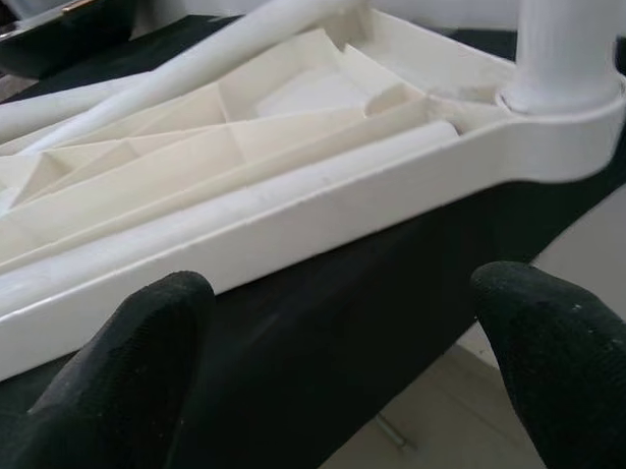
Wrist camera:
[request] distance camera the spot at (196,251)
[reply] 20.6cm
[request] Out of the spot at (191,382) and the spot at (490,70), which one is the farther away?
[reply] the spot at (490,70)
[request] How far would I have to move to get from the spot at (191,382) to the spot at (196,251) in a straight line?
[reply] 12.6cm
[request] Need depth of the spot at (405,68) from the camera.
[reply] 33.3cm
[request] Can you tell how far the spot at (25,336) is from the camera?
[reply] 20.6cm
